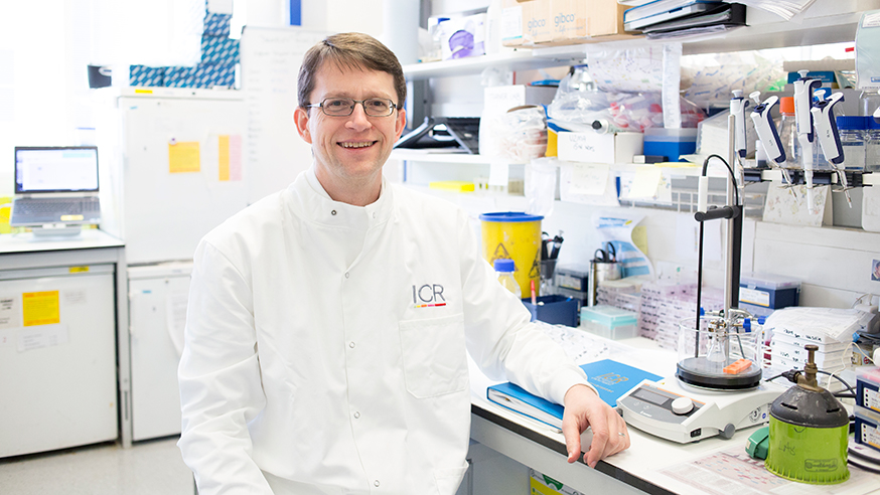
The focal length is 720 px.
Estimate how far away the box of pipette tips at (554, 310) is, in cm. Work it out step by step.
Edges: (522, 302), (578, 309)
Real span ≈ 17.9 cm
Apparent span = √((578 − 522)² + (309 − 302)²) = 56 px
Distance = focal length × real span / apparent span = 720 × 17.9 / 56 = 230.1 cm
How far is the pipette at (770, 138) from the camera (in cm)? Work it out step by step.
Edges: (774, 95), (788, 186)
Real span ≈ 19.2 cm
Apparent span = √((788 − 774)² + (186 − 95)²) = 92 px
Distance = focal length × real span / apparent span = 720 × 19.2 / 92 = 150.3 cm
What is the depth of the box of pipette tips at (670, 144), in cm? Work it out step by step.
Edges: (643, 144), (696, 145)
Real span ≈ 14.1 cm
Apparent span = √((696 − 643)² + (145 − 144)²) = 53 px
Distance = focal length × real span / apparent span = 720 × 14.1 / 53 = 191.5 cm
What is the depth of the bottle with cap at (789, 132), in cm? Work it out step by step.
Edges: (783, 96), (793, 168)
Real span ≈ 15.5 cm
Apparent span = √((793 − 783)² + (168 − 96)²) = 73 px
Distance = focal length × real span / apparent span = 720 × 15.5 / 73 = 152.9 cm
